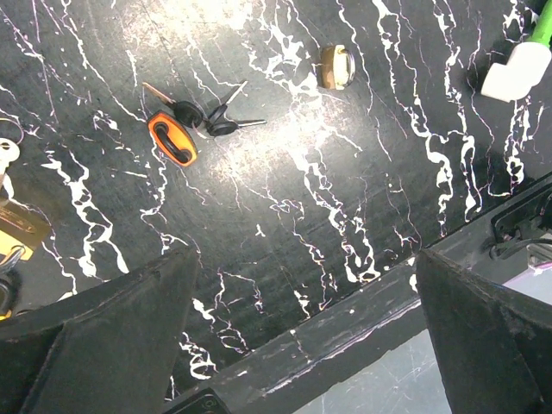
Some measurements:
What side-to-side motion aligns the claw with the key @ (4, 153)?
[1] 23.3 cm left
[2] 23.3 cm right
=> 1
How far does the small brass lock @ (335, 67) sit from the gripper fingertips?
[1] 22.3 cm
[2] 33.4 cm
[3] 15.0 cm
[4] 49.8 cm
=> 1
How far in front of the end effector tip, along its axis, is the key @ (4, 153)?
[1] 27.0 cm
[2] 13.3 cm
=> 2
